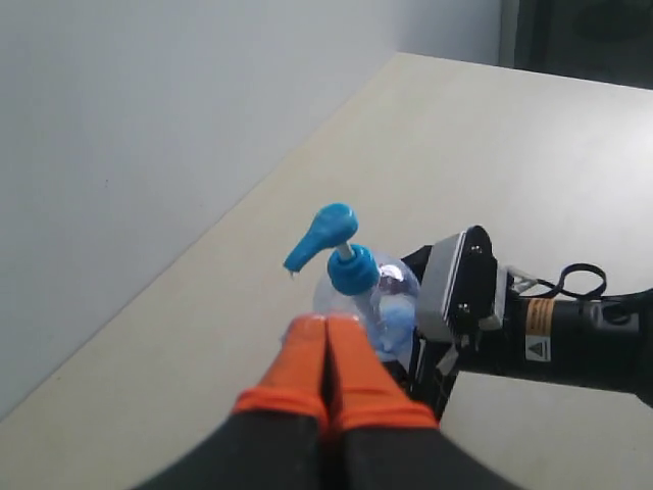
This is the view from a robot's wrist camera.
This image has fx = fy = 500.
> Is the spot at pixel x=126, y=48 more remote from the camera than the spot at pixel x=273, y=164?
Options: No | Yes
No
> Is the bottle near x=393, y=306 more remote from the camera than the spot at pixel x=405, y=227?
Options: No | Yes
No
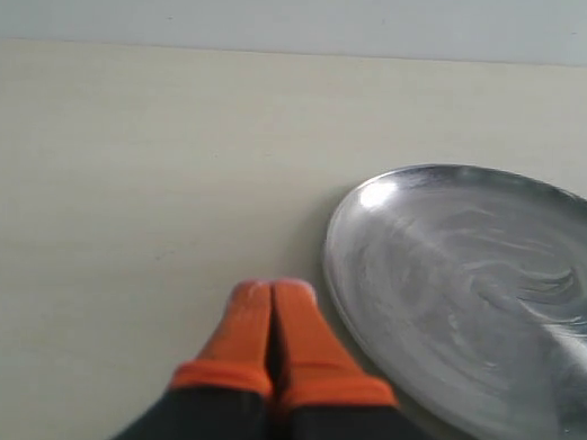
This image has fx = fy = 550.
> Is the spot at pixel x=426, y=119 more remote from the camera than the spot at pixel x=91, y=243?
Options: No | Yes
Yes
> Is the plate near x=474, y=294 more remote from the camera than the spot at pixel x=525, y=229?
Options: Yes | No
No
